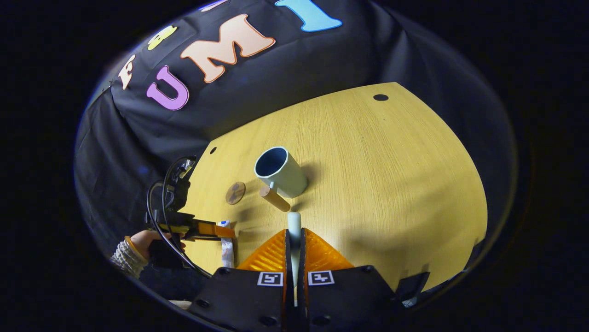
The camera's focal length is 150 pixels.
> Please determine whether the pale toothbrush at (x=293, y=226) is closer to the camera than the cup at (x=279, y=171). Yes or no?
yes
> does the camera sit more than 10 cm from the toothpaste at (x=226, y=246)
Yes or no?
yes
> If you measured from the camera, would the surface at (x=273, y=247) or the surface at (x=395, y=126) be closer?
surface at (x=273, y=247)
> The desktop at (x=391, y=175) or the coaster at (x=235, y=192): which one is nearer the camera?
desktop
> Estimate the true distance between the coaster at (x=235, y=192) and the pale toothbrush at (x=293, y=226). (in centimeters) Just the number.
34.5
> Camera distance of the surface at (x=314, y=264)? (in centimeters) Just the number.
8.0
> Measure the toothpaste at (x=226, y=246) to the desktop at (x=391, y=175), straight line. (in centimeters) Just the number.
42.2
